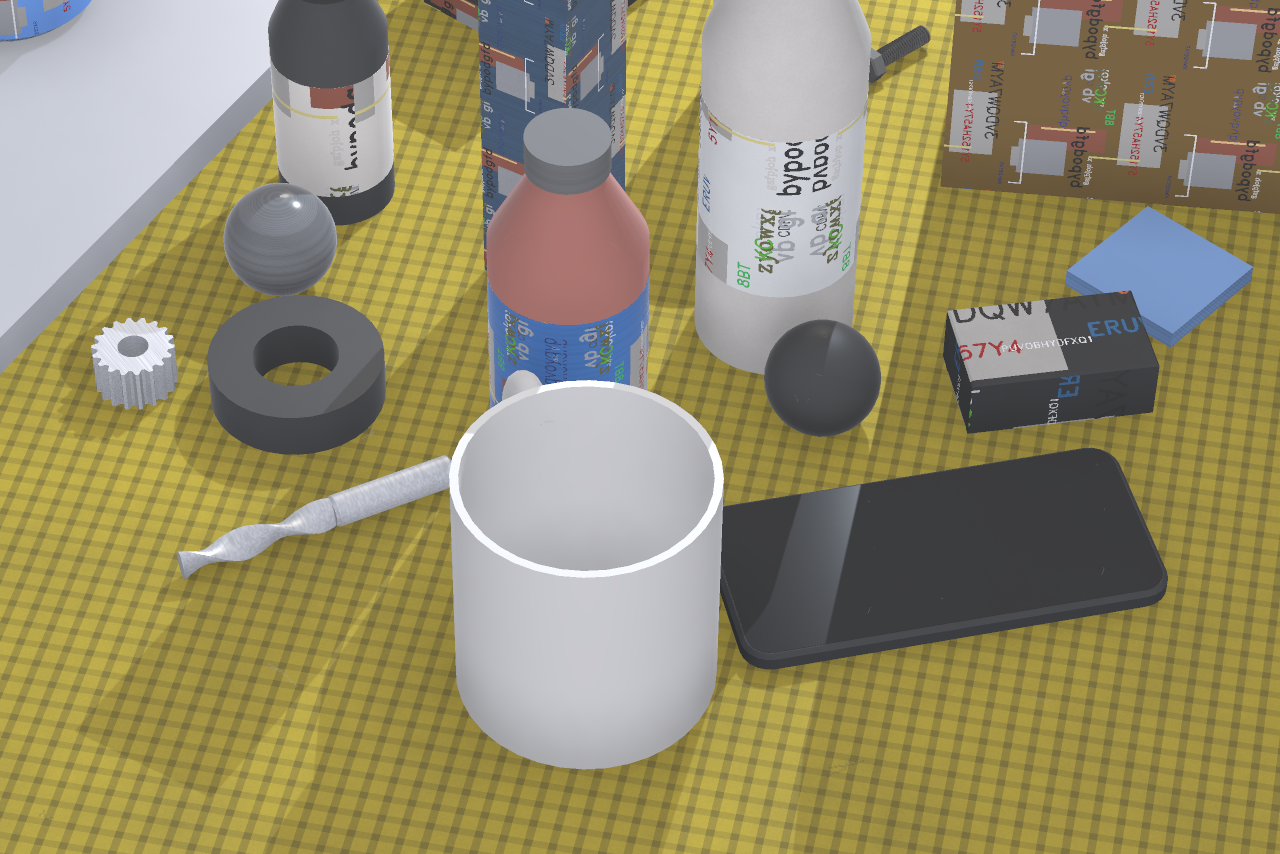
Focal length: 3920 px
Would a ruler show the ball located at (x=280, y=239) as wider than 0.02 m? Yes
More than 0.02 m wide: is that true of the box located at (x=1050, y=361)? Yes
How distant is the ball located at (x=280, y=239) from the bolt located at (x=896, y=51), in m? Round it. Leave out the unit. 0.3
